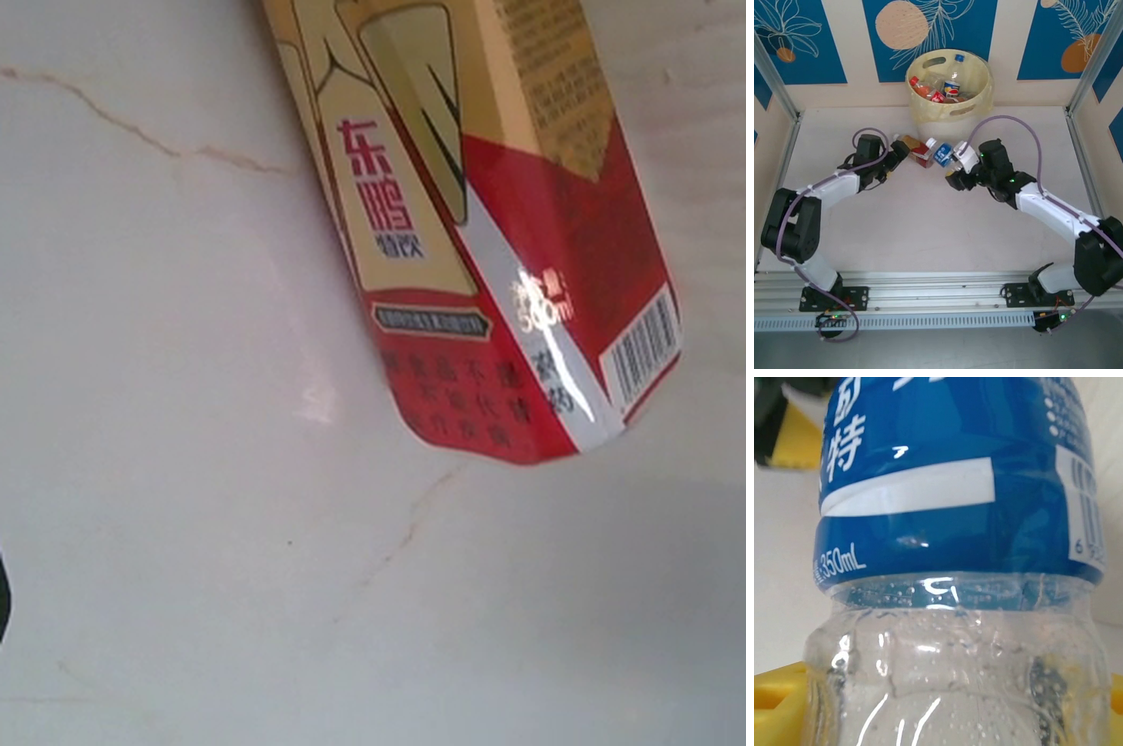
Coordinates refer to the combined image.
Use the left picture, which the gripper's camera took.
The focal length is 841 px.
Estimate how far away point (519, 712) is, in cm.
26.9
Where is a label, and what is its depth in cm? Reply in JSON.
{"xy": [468, 166], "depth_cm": 16.8}
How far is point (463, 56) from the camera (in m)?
0.16
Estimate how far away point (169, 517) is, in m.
0.18
